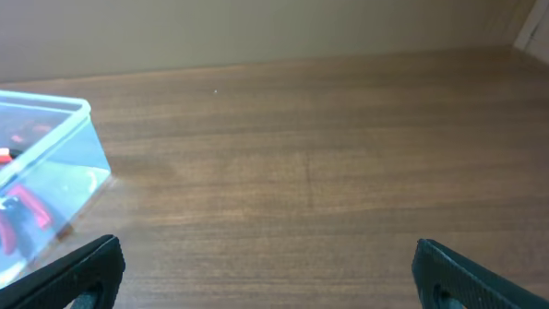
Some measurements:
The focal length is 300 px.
What left-right shift would put the TCP in line with the container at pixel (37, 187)?
Answer: Left: 215 millimeters.
Could you estimate how far the container is from the camera?
Answer: Roughly 276 millimeters.
